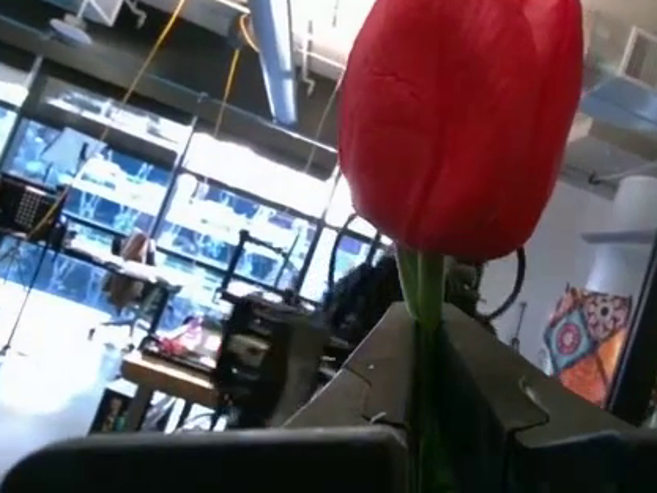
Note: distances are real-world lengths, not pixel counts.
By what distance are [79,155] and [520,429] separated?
5105 millimetres

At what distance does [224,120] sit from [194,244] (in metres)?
1.16

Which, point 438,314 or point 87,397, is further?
point 87,397

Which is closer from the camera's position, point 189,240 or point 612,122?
point 612,122

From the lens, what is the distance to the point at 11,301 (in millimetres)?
4389

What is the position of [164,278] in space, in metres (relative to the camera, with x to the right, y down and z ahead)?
(-1.334, 0.259, 4.350)

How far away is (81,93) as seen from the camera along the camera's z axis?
4.66 metres

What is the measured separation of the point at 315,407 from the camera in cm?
6.5

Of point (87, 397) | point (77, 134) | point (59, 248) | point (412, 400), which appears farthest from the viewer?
point (77, 134)

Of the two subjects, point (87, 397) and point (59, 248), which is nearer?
point (87, 397)

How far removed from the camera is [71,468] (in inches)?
1.47

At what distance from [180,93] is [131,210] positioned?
1130 mm

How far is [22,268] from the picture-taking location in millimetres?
4422

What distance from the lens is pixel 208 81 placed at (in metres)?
4.73

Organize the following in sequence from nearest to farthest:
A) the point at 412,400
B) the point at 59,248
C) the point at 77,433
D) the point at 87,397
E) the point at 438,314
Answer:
the point at 412,400 < the point at 438,314 < the point at 77,433 < the point at 87,397 < the point at 59,248

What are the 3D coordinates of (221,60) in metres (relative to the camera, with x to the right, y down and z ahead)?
(-0.961, -1.692, 4.726)

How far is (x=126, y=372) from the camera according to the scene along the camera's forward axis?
71.72 inches

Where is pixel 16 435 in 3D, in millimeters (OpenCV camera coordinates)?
(-1572, 959, 2742)

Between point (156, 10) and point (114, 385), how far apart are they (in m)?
3.55

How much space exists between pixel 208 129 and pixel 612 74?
3380 mm

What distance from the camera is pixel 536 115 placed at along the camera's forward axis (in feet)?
0.26

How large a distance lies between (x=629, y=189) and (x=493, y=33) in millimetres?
5087

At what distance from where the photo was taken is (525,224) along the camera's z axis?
8.6 cm
